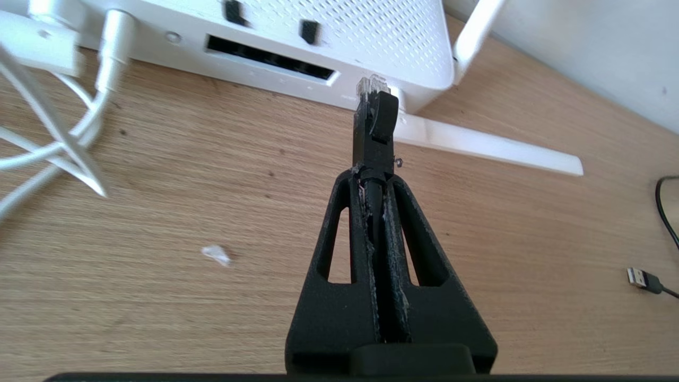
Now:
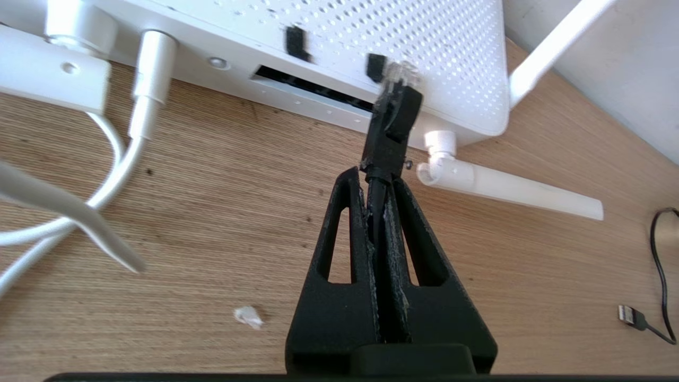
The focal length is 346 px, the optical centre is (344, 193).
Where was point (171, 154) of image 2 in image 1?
[142, 119]
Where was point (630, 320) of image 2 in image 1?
[642, 283]
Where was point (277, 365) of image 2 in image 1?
[245, 300]
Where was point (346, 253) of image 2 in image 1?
[317, 212]
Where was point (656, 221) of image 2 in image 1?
[661, 187]
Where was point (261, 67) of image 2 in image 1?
[209, 37]
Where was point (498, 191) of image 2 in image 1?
[457, 143]
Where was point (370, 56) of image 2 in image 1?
[304, 22]
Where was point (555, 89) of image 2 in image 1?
[522, 65]
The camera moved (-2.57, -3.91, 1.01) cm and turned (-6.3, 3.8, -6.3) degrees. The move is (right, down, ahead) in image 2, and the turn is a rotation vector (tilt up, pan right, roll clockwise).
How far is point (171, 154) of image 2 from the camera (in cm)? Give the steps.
In image 1: (142, 119)
Lens distortion: small
Corrected for the turn = (142, 119) rotated by (6.3, -3.8, 6.3) degrees = (115, 49)
Parallax in y = 49 − 154 = -105 px
Pixels from centre = 49 − 193 = -144 px
Depth = (focal length × move down − pixels from centre × move ahead) ÷ parallax = (346 × (-3.91) − (-144) × 1.01) ÷ (-105) = (-1352.86 − (-145.44)) ÷ (-105) = -1207.42 ÷ (-105) = 11.5 cm
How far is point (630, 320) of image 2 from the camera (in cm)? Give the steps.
In image 1: (642, 283)
Lens distortion: small
Corrected for the turn = (642, 283) rotated by (6.3, -3.8, 6.3) degrees = (589, 268)
Parallax in y = 268 − 320 = -52 px
Pixels from centre = 268 − 193 = 75 px
Depth = (focal length × move down − pixels from centre × move ahead) ÷ parallax = (346 × (-3.91) − 75 × 1.01) ÷ (-52) = (-1352.86 − 75.75) ÷ (-52) = -1428.61 ÷ (-52) = 27.5 cm
